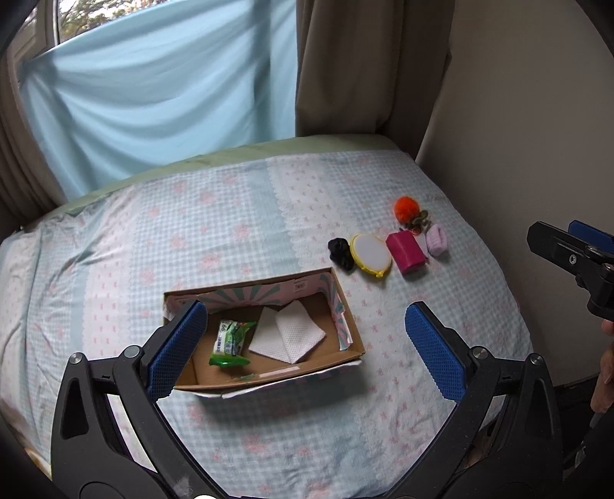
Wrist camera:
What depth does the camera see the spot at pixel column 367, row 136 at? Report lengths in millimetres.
That's 901 millimetres.
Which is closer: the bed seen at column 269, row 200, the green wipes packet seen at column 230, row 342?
I'd say the green wipes packet.
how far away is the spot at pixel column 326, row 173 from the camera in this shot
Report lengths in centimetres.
Somewhere near 71.8 centimetres.
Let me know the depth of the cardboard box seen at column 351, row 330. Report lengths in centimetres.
About 36.6 centimetres from the camera.
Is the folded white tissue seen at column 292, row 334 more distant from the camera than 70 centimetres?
no
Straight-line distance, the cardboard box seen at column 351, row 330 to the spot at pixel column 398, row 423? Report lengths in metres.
Around 0.233 metres.
